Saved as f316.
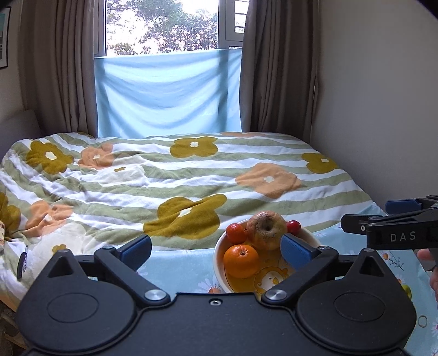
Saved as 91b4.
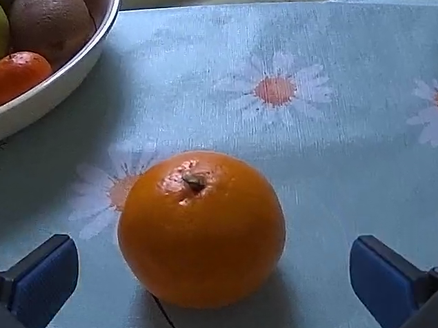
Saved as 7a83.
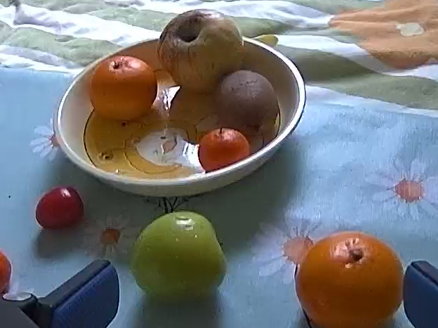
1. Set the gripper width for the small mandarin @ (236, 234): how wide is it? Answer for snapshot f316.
32 mm
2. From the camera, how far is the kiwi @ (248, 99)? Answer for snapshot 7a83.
I'd estimate 385 mm.
